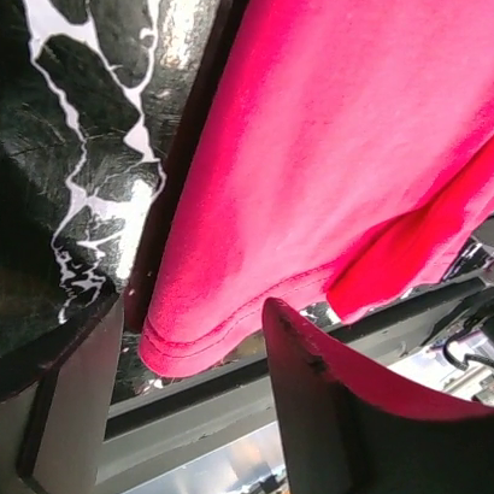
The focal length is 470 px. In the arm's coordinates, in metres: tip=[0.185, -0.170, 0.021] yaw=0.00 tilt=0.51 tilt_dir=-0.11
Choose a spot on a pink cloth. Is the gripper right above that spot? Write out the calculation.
Pink cloth: at (399, 83)
Spot straight below the gripper: (189, 305)
Error right in the picture ~ 0.068 m
Error up in the picture ~ 0.056 m
Picture right, in the arm's axes = (cos(yaw), sin(yaw)) = (cos(0.00), sin(0.00)) = (1.000, 0.000)
Picture up, in the arm's axes = (-sin(yaw), cos(yaw)) = (0.000, 1.000)
Move = error right * picture right + error up * picture up = 0.068 * (1.000, 0.000) + 0.056 * (0.000, 1.000) = (0.068, 0.056) m
Goal = tip + move = (0.185, -0.170) + (0.068, 0.056) = (0.253, -0.114) m
Length of the move = sqrt(0.068**2 + 0.056**2) = 0.088 m
Lined up (within 0.02 m)? 0.088 >= 0.02, so no
